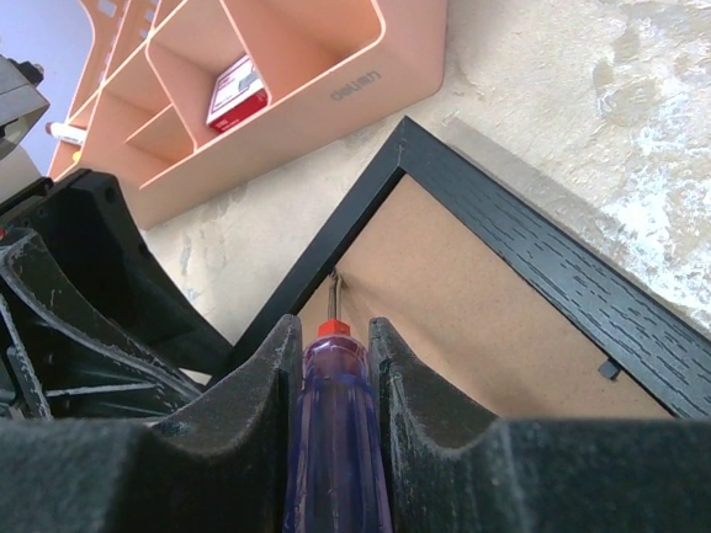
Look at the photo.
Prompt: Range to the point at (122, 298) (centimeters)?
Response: 26.0 cm.

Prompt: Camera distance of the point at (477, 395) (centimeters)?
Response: 17.1 cm.

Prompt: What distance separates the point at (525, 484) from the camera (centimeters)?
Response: 3.8 cm.

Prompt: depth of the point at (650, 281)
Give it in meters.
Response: 0.163 m.

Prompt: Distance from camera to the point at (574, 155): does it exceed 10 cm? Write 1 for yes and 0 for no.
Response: 1

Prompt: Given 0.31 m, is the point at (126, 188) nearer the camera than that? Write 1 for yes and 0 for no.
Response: 0

